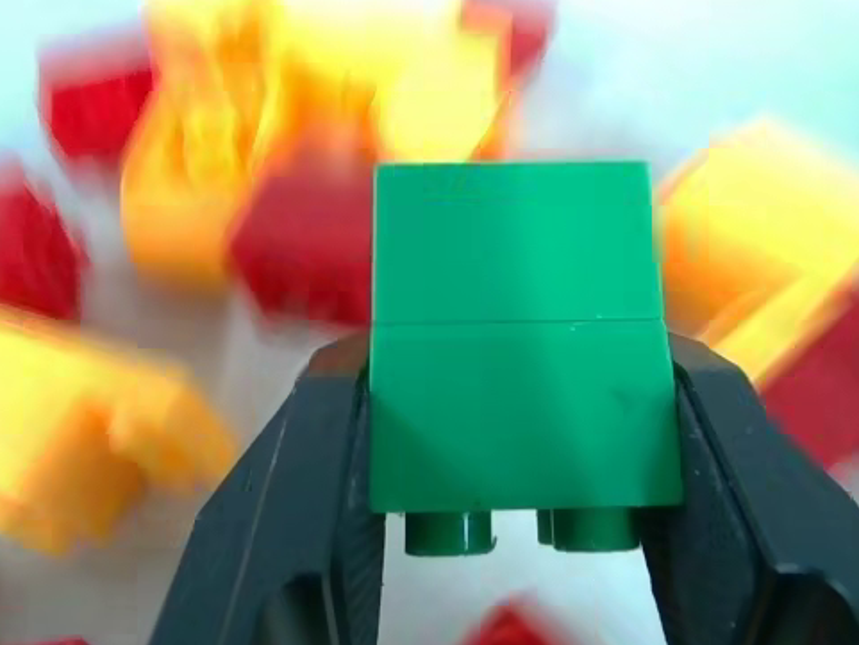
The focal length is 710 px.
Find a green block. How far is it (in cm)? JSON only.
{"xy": [517, 333], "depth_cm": 7.8}
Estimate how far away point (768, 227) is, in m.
0.15
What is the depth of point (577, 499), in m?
0.07
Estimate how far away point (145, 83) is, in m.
0.19
